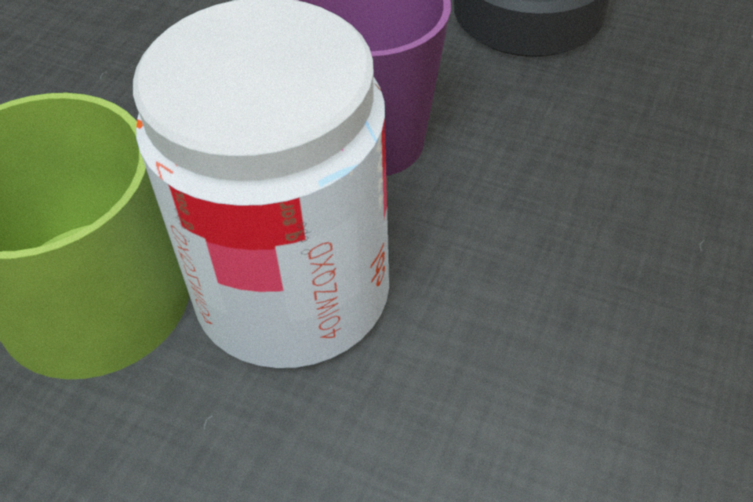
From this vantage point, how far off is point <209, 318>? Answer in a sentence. The camera sees point <209, 318> at a depth of 32.9 cm.
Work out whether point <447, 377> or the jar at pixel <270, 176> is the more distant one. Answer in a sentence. Between the jar at pixel <270, 176> and point <447, 377>, the one that lies farther from the camera is point <447, 377>.
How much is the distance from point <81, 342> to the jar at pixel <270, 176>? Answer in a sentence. Measured in 3D, the distance from point <81, 342> to the jar at pixel <270, 176> is 12.0 cm.
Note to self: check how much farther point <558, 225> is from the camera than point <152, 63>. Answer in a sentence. The distance from the camera to point <558, 225> exceeds that to point <152, 63> by 11.3 cm.
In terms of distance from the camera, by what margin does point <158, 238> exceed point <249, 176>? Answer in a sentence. Subtracting the depth of point <249, 176> from that of point <158, 238> gives 6.8 cm.
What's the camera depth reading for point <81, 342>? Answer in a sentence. Measured from the camera, point <81, 342> is 32.4 cm away.
